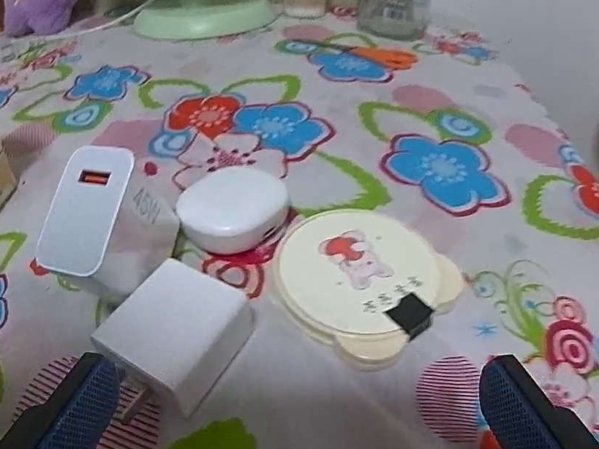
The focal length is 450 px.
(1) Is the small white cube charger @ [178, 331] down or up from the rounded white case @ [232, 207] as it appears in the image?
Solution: down
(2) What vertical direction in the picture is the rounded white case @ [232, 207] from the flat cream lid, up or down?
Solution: up
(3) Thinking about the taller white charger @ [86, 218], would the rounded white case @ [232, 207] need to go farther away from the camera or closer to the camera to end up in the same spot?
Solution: closer
